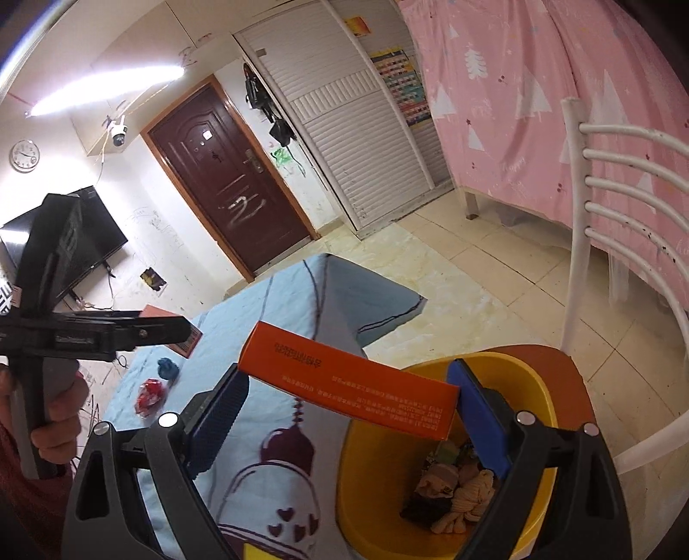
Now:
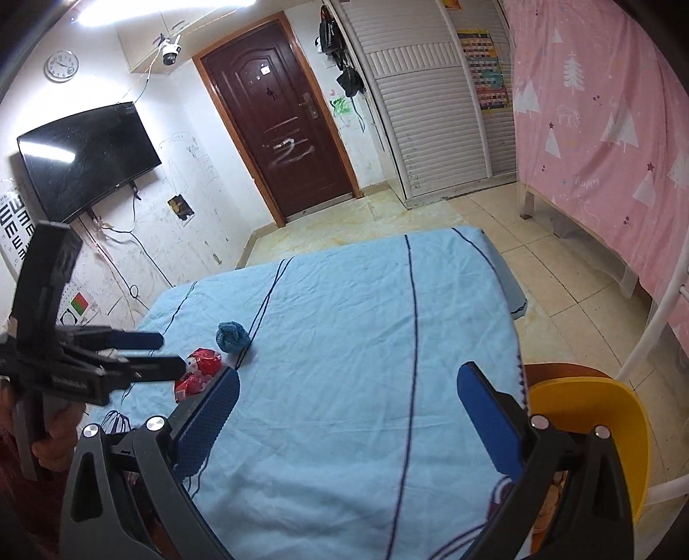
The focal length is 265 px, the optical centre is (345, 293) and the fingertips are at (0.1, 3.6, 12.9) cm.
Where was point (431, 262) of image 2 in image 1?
[277, 291]
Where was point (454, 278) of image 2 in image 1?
[286, 299]
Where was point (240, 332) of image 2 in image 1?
[170, 364]
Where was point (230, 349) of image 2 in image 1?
[166, 376]
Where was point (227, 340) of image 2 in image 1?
[162, 370]
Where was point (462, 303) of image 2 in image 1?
[283, 316]
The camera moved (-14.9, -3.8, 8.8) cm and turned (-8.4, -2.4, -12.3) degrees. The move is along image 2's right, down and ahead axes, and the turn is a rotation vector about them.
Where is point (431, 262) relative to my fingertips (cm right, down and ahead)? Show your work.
Same point in image 1: (277, 291)
Lens distortion: small
Without the rotation = (277, 291) rotated by (8.4, 2.4, 12.3) degrees = (294, 239)
Parallax in x = 294 - 431 = -137 px
Pixels from centre = 294 - 345 = -51 px
Depth = (focal length · move right - pixels from centre · move ahead) / parallax = (265 · (-14.9) - (-51) · 8.8) / (-137) = (-3948.5 - (-448.8)) / (-137) = -3499.7 / (-137) = 25.5 cm
Right of the camera ≈ 8.6 cm
Down from the camera ≈ -3.2 cm
Offset = (right, down, depth) - fingertips = (8.6, -3.2, 25.5) - (0.1, 3.6, 12.9) = (8.5, -6.8, 12.6) cm
If I closed now, would that point be between the fingertips? no
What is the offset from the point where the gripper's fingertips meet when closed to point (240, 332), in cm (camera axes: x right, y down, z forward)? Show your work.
Same point in image 1: (170, 364)
Lens distortion: too large to triangulate
Estimated depth ≈ 24.4 cm
Right of the camera ≈ -10.3 cm
Down from the camera ≈ 3.8 cm
Offset = (right, down, depth) - fingertips = (-10.3, 3.8, 24.4) - (0.1, 3.6, 12.9) = (-10.4, 0.2, 11.5) cm
If I closed now, would that point be between the fingertips? no
